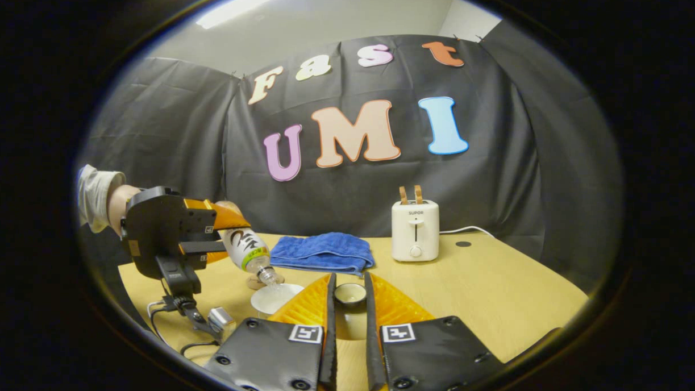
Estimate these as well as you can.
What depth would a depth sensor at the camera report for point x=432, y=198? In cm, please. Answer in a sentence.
From where the picture was taken, point x=432, y=198 is about 65.8 cm away.
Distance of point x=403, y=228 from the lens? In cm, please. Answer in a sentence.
In this image, the depth of point x=403, y=228 is roughly 43.1 cm.
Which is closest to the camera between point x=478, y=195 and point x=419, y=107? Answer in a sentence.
For point x=478, y=195 versus point x=419, y=107, closer to the camera is point x=478, y=195.
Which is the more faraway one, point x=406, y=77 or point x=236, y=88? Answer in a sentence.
Ranking point x=406, y=77 and point x=236, y=88 by depth, the farther comes out as point x=236, y=88.
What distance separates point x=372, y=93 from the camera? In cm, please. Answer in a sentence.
As far as I can tell, point x=372, y=93 is 74.4 cm from the camera.
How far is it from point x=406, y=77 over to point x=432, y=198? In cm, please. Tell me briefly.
As the crow flies, point x=406, y=77 to point x=432, y=198 is 66.6 cm.
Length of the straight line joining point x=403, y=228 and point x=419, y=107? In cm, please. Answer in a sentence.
Taking depth into account, point x=403, y=228 and point x=419, y=107 are 60.2 cm apart.
